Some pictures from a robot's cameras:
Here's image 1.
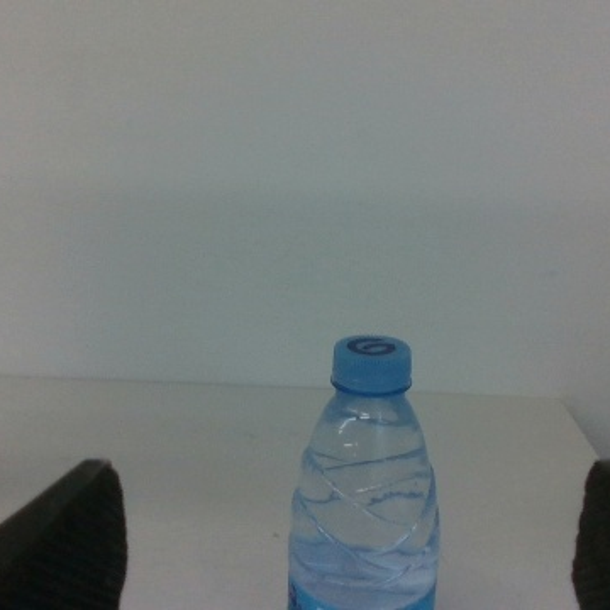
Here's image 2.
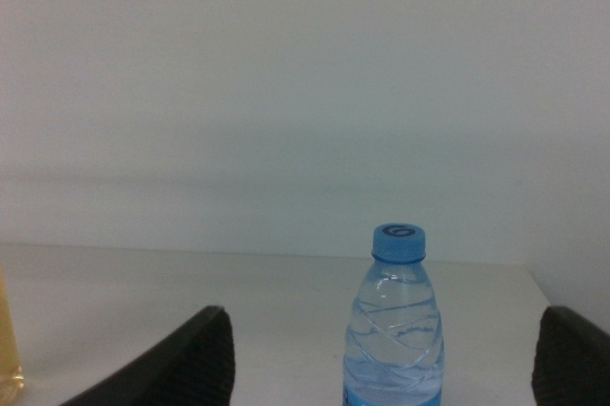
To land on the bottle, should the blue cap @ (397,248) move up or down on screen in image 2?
down
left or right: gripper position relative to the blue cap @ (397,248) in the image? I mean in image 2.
left
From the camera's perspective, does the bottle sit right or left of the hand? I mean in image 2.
right
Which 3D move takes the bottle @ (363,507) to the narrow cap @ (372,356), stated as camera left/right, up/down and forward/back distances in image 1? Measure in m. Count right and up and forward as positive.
0.00, 0.06, 0.00
